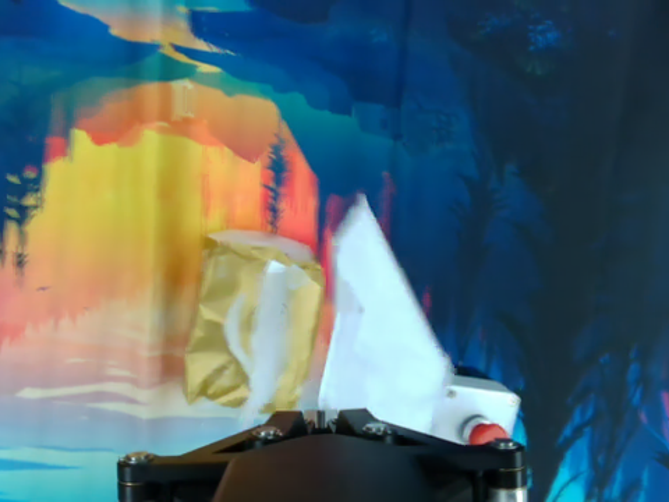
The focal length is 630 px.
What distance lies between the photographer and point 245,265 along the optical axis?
1.548 feet

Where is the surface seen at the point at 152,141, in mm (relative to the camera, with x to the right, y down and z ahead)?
(-141, -85, 487)

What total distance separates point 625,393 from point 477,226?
248 millimetres

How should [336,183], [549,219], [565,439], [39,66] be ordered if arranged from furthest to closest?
[565,439], [549,219], [336,183], [39,66]

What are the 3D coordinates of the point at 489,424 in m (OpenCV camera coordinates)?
(0.125, 0.140, 0.507)

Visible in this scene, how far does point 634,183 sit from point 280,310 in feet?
1.213

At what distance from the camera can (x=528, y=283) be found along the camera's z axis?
600 millimetres

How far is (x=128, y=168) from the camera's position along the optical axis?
1.593ft

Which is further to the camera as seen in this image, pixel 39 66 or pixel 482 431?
pixel 482 431

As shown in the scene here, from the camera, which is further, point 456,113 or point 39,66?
point 456,113

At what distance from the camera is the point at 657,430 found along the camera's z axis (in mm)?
667

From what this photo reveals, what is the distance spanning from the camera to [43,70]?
46.1 centimetres

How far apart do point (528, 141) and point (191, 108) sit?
30.0 cm

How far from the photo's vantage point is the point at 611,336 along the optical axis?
0.633 metres

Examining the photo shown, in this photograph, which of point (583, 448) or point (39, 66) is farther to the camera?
point (583, 448)

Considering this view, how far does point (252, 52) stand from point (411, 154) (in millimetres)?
158

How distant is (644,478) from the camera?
67.4cm

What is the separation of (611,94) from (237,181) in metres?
0.354

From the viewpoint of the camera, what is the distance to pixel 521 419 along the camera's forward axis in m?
0.622

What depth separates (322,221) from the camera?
1.757 ft

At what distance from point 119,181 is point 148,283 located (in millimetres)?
83

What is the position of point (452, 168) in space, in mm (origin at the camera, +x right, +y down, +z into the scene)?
(104, -73, 560)

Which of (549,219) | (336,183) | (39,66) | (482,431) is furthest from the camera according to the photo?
(549,219)
